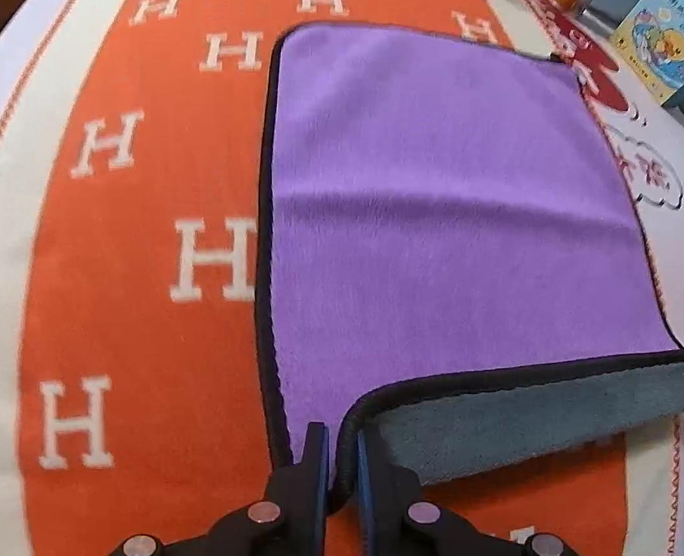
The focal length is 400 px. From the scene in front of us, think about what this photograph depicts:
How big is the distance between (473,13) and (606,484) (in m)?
0.437

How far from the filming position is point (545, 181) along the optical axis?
256mm

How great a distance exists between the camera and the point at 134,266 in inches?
7.75

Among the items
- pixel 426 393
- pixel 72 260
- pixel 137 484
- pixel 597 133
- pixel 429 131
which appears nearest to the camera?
pixel 426 393

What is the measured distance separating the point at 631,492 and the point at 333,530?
212 mm

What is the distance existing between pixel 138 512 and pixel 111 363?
3.05 inches

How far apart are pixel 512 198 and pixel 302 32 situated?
0.201 metres

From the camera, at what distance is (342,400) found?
0.607ft

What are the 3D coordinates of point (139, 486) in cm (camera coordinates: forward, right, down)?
(15.9, -10.1, 9.9)

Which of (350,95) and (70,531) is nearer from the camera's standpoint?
(70,531)

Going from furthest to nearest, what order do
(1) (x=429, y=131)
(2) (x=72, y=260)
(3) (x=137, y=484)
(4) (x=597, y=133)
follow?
(4) (x=597, y=133) > (1) (x=429, y=131) > (2) (x=72, y=260) > (3) (x=137, y=484)

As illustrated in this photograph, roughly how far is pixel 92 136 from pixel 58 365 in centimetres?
15.4

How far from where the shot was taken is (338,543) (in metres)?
0.165

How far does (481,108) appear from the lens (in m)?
0.270

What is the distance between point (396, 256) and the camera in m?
0.216

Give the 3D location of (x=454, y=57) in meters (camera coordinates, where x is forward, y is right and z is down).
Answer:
(0.288, 0.093, -0.186)

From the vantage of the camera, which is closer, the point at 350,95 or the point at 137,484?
the point at 137,484

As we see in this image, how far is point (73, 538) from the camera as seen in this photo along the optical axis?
0.461 feet

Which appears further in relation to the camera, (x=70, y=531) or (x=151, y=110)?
(x=151, y=110)

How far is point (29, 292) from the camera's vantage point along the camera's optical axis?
0.181 m

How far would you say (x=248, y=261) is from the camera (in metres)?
0.208

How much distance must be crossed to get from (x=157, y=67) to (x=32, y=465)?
0.916 ft

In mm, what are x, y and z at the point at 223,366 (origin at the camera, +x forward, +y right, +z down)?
(187, -58, 42)
